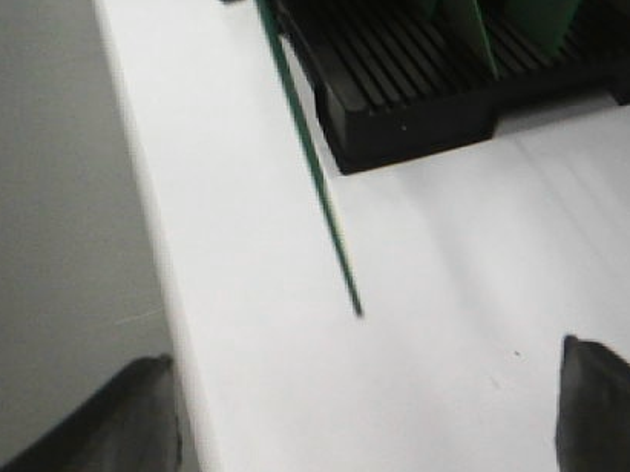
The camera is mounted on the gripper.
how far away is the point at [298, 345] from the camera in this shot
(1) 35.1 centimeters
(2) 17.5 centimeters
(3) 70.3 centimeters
1
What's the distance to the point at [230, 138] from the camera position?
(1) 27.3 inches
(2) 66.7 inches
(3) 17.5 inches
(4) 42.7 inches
3
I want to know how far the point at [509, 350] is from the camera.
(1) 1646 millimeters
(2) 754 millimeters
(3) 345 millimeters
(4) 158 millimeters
3
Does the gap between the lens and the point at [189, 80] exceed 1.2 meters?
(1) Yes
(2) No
2
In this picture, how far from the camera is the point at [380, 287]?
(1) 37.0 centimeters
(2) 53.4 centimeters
1
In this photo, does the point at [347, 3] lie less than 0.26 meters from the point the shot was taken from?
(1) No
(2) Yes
1
